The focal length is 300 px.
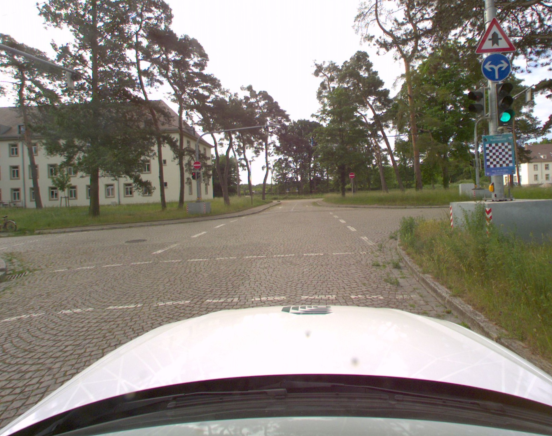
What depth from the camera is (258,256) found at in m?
7.40

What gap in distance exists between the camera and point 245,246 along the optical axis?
29.0ft

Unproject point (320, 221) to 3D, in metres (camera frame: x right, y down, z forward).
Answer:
(2.26, 0.17, 14.78)

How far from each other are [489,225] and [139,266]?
7.22 meters

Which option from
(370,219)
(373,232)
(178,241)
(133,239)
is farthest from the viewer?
(370,219)

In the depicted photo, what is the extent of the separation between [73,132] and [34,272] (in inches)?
586

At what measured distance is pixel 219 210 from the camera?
27541 mm

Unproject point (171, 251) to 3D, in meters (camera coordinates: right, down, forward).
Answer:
(-2.96, 0.93, 9.07)

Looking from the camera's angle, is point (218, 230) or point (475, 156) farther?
point (475, 156)

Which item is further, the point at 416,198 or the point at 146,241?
the point at 416,198

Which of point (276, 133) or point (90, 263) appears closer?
point (90, 263)

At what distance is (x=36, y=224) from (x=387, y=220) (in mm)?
21048

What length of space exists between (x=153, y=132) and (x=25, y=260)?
16.3 metres

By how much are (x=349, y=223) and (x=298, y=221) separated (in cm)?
296

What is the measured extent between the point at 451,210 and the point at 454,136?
114 ft

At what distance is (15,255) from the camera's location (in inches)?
426

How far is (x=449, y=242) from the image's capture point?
192 inches

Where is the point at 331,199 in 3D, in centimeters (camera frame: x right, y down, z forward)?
(779, -248, 4056)

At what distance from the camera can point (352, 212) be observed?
20612 millimetres

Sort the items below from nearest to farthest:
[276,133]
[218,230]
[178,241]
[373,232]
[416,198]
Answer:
[373,232]
[178,241]
[218,230]
[416,198]
[276,133]

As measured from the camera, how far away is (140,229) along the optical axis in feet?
52.8

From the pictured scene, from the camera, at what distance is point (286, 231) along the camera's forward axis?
11.9 meters

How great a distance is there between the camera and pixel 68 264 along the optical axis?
8694 mm
